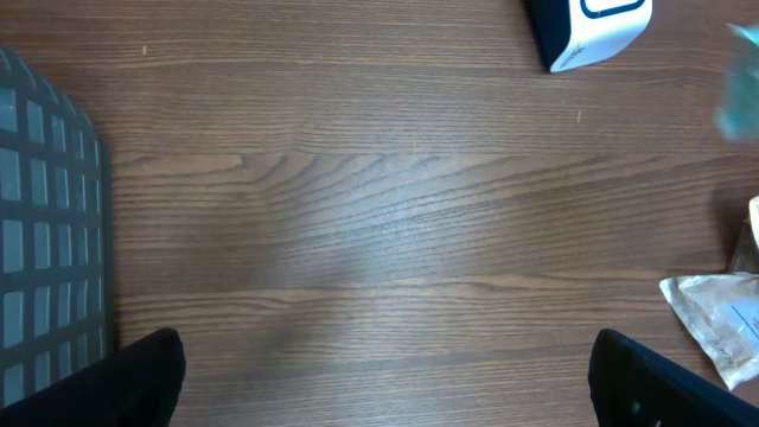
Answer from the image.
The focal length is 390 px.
right of the claw: the white barcode scanner?
Yes
Robot self-check: advance 400 mm in gripper direction; still short of the white barcode scanner?
No
For alignment with the white barcode scanner, how much vertical motion in the tool frame does the gripper need?
Up: 71 mm
